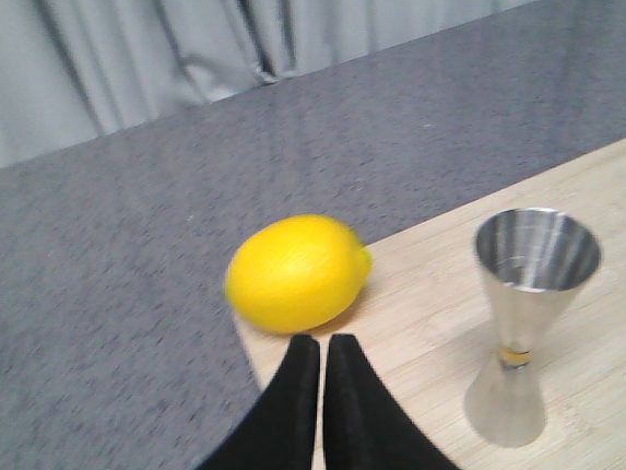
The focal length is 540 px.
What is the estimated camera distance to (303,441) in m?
0.076

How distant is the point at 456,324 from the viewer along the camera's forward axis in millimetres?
329

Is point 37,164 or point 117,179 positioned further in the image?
point 37,164

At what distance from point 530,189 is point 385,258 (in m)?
0.133

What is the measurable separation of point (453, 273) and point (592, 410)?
11.5 centimetres

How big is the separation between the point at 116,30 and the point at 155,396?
1.236 ft

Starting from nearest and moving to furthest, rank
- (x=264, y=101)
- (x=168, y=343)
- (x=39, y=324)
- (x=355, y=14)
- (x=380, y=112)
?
(x=168, y=343) → (x=39, y=324) → (x=380, y=112) → (x=264, y=101) → (x=355, y=14)

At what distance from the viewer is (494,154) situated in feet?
1.601

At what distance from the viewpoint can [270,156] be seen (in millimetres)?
532

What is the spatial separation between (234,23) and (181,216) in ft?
0.763

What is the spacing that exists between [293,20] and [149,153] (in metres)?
0.224

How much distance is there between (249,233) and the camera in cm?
44.9

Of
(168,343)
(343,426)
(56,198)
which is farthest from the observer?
(56,198)

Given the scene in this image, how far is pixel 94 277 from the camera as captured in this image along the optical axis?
43.1 centimetres

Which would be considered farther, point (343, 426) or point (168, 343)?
point (168, 343)

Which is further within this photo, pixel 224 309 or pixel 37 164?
pixel 37 164

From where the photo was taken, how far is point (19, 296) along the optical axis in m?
0.426

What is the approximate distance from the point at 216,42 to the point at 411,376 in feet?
1.428

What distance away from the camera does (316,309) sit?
30.9 centimetres

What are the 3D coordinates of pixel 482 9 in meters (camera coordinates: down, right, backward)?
(-0.303, 0.227, -0.716)

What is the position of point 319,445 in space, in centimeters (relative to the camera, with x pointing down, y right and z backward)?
(10.7, 0.3, -28.0)

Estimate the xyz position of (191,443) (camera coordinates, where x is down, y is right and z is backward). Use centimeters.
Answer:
(11.8, -6.9, -31.4)

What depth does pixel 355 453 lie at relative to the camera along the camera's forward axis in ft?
0.242
